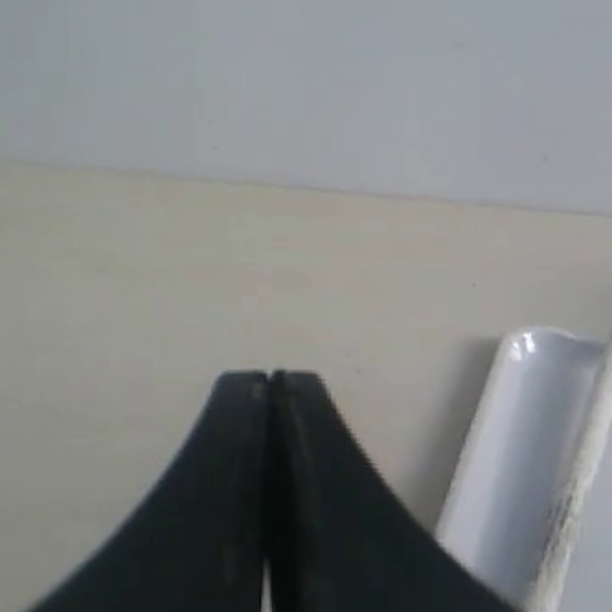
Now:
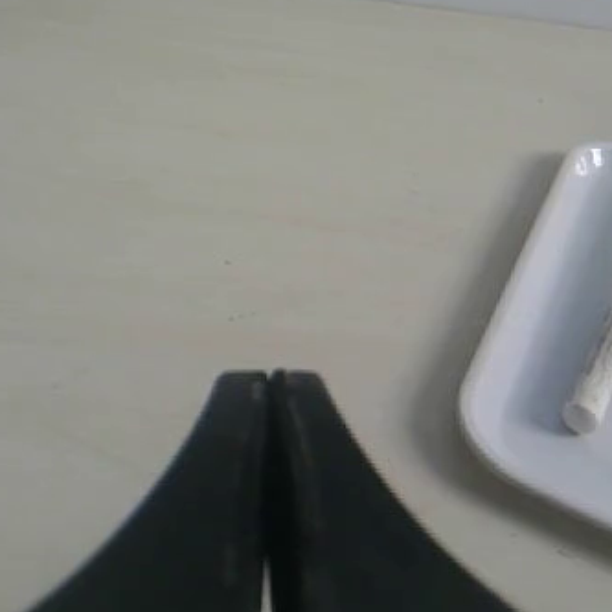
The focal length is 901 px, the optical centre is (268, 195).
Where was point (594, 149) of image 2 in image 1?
[527, 334]
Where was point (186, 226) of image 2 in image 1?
[129, 441]
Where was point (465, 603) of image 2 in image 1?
on the gripper
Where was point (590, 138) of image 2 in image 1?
[523, 322]
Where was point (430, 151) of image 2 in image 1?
[371, 343]
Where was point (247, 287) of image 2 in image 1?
hidden
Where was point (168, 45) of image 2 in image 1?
[112, 246]
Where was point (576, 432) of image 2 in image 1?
out of view
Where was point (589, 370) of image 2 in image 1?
[534, 576]
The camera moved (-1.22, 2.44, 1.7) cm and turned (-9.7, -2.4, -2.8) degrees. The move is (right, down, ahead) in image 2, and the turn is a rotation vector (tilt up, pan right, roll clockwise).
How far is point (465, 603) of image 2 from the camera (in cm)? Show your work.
Match in image 1: it moves with the camera, so can't triangulate
Estimated depth ≈ 6.8 cm
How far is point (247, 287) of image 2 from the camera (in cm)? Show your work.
Match in image 1: hidden, so can't triangulate
Estimated depth ≈ 40.1 cm
